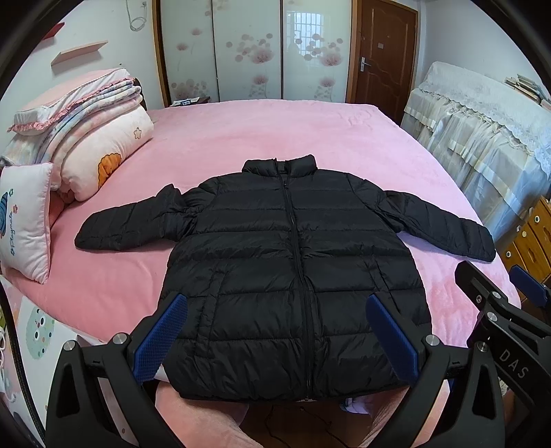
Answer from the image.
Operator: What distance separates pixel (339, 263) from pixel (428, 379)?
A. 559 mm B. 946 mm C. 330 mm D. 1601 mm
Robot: C
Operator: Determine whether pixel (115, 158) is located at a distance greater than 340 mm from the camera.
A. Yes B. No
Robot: A
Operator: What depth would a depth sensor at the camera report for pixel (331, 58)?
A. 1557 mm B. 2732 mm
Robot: A
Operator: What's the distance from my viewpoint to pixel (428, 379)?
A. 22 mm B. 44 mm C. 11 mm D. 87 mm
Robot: B
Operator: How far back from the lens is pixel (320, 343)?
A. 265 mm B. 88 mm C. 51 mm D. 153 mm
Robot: A
